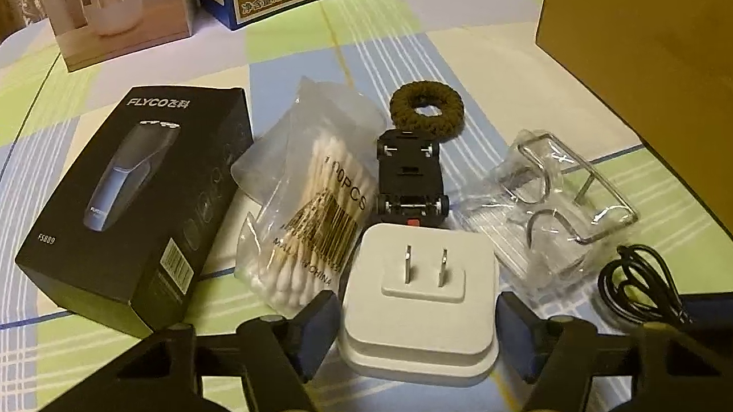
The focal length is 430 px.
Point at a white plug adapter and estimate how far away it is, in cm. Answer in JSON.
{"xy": [420, 297], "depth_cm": 15.5}
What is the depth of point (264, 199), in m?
0.20
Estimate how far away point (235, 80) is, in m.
0.28
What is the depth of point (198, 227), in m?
0.17
